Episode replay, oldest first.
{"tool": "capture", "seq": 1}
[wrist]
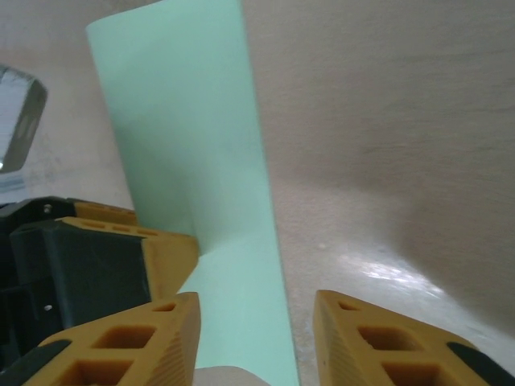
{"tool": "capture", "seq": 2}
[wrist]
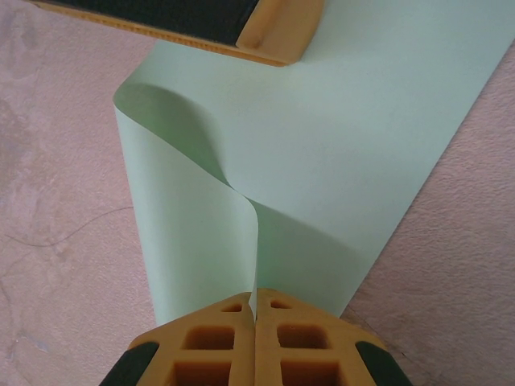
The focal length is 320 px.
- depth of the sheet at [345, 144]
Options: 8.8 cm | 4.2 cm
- 8.8 cm
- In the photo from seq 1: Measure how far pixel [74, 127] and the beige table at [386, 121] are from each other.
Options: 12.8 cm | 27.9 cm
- 27.9 cm
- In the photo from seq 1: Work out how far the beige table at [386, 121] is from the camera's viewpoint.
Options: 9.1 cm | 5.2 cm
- 9.1 cm
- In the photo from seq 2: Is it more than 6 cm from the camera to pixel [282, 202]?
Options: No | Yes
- Yes
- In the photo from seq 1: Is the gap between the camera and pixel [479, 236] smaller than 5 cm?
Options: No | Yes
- No
